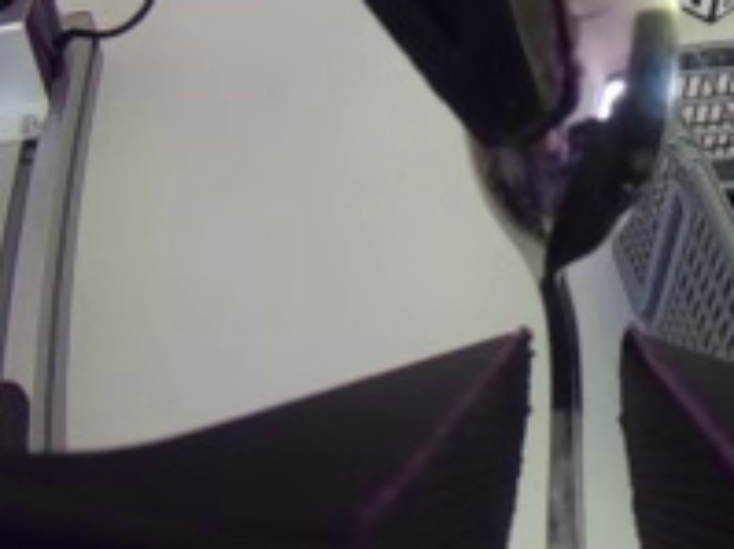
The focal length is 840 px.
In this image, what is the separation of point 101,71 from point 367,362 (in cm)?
28.6

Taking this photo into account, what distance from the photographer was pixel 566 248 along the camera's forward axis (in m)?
0.09

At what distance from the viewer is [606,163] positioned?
8.2 centimetres

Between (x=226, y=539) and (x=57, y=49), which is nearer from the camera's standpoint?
(x=226, y=539)

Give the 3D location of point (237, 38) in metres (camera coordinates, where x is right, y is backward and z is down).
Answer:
(-0.090, -0.538, -0.151)

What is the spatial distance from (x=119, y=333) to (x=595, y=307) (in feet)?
0.75

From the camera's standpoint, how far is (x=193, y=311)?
0.40 metres

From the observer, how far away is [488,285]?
397 mm

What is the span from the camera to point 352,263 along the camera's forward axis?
0.41m

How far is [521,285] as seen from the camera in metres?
0.40

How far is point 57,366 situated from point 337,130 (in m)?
0.21

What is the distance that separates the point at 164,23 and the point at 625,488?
16.75 inches

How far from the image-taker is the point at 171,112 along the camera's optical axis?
494 mm

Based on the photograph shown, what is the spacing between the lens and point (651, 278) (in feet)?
1.15

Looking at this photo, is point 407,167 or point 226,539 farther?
point 407,167

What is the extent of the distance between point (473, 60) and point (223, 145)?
1.329ft

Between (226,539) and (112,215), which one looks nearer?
(226,539)

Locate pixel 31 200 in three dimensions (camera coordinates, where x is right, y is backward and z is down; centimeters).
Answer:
(-17.0, -39.8, -3.0)

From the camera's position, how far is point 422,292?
39.9 centimetres

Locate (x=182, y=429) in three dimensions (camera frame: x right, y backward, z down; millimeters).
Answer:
(-83, -361, 69)
